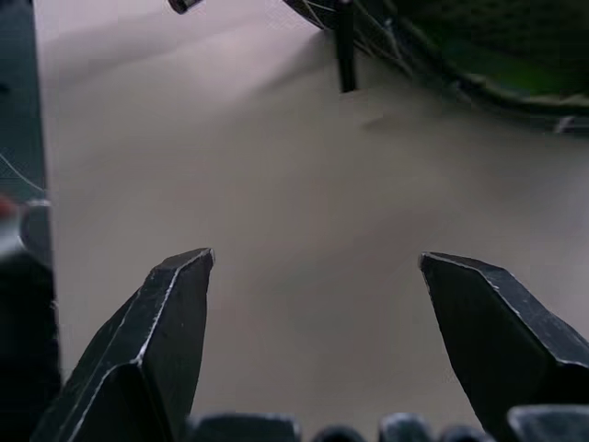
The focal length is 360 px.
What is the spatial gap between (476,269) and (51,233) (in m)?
0.237

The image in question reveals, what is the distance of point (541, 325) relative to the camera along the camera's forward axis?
0.062m

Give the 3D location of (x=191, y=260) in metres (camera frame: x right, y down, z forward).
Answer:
(-0.023, 0.010, 0.086)

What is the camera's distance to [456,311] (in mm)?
84

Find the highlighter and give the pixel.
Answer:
(515, 63)

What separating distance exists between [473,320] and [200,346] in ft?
0.195

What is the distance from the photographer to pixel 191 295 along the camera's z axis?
0.266ft

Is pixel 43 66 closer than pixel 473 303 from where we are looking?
No

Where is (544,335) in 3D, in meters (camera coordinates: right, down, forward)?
(0.042, 0.020, 0.060)

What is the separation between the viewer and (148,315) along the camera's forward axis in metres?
0.064

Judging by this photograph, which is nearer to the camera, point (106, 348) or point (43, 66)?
point (106, 348)

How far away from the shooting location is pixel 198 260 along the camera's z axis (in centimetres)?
9.0

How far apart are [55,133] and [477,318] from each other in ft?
0.974

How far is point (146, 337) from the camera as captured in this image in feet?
0.196

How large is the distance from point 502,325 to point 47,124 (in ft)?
1.032

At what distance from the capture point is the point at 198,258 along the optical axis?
9.0cm

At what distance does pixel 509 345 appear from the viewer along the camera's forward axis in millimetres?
65

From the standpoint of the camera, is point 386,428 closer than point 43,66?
Yes
